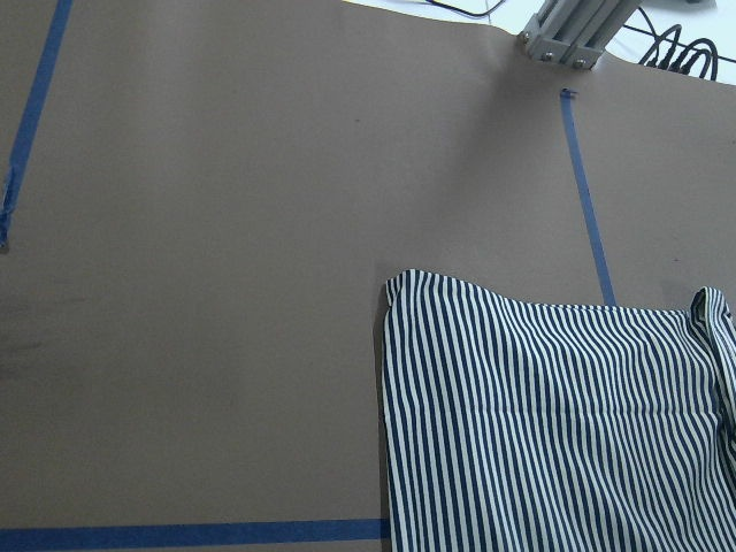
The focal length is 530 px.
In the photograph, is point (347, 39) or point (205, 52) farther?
point (347, 39)

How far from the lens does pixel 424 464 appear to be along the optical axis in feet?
0.999

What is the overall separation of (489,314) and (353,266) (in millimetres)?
96

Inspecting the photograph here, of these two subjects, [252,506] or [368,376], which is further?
[368,376]

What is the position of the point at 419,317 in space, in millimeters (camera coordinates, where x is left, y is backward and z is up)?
(-32, -341, -25)

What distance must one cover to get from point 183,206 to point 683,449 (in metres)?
0.360

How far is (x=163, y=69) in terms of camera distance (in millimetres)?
374

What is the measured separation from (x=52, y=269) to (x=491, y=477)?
0.908 feet

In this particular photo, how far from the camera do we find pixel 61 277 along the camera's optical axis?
29.9cm

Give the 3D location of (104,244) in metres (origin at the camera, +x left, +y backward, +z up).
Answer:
(0.155, -0.313, 0.020)

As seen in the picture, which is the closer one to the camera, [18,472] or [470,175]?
[18,472]

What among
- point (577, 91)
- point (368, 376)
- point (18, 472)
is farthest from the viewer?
point (577, 91)

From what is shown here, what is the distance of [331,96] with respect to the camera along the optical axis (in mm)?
402

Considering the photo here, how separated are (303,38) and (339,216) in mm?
161

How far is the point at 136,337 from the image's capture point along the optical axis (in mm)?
296

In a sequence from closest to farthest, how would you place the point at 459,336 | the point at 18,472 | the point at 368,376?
the point at 18,472 < the point at 368,376 < the point at 459,336

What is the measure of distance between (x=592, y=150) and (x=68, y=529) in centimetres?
44.5

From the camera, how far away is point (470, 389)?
0.330m

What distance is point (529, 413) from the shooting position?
1.096 ft

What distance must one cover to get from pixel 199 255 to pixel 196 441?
4.28 inches

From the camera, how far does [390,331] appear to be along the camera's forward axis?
335mm

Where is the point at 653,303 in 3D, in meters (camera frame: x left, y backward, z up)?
(-0.212, -0.397, -0.018)

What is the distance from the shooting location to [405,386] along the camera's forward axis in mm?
322
